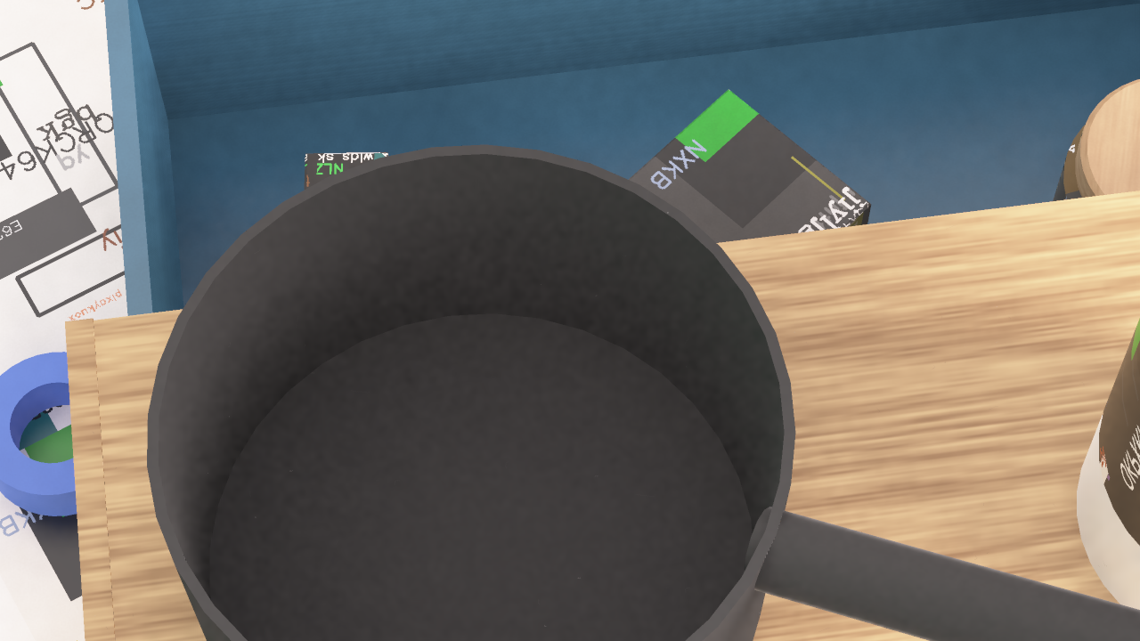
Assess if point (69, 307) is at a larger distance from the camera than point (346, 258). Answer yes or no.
Yes

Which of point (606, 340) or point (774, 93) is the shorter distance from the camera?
point (606, 340)

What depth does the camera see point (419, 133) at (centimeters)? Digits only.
106.2

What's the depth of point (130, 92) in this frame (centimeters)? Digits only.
93.5

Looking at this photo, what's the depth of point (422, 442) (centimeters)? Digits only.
82.8

